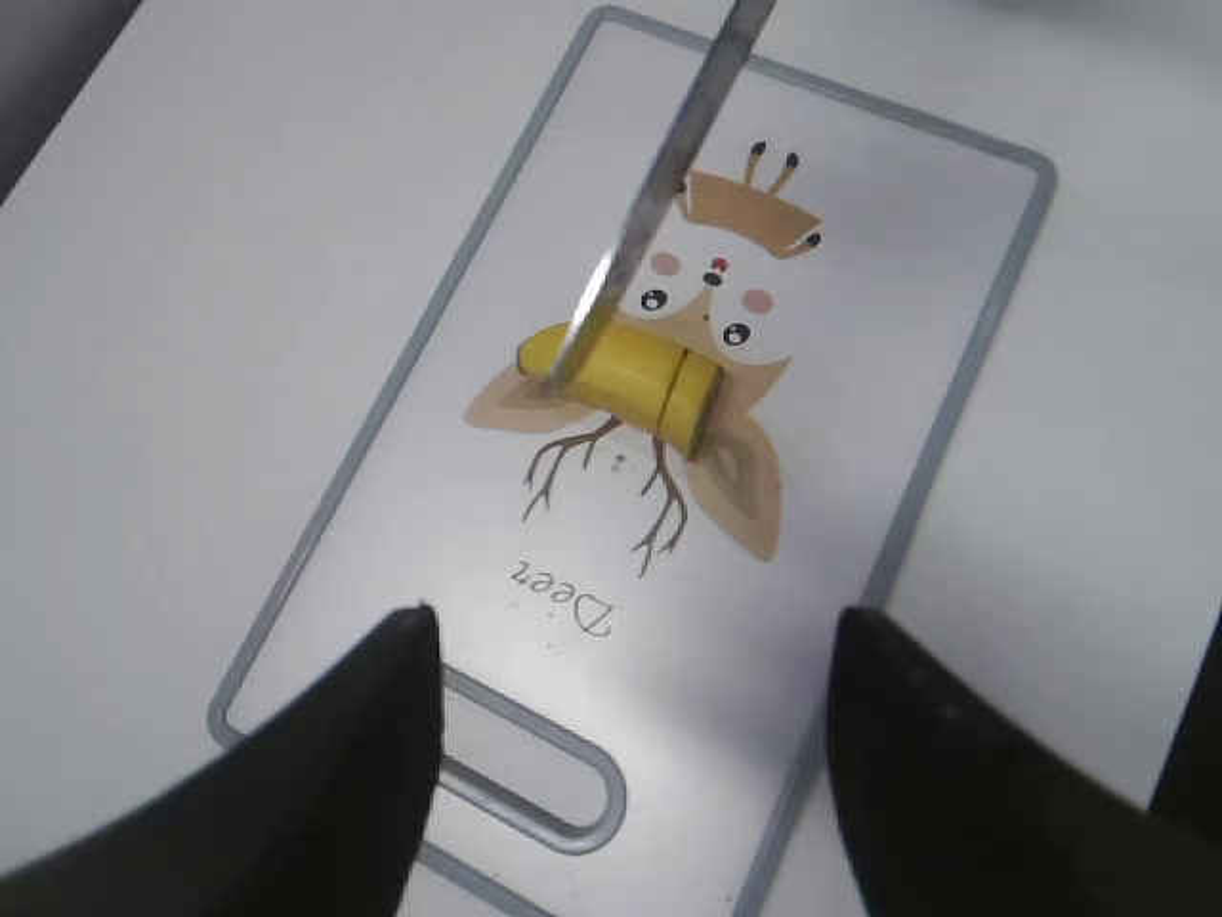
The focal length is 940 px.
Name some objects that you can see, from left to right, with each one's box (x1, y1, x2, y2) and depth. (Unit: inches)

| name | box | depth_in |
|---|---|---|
| white cutting board | [214, 11, 1052, 917] | 14.1 |
| yellow toy vegetable | [517, 323, 722, 458] | 14.1 |

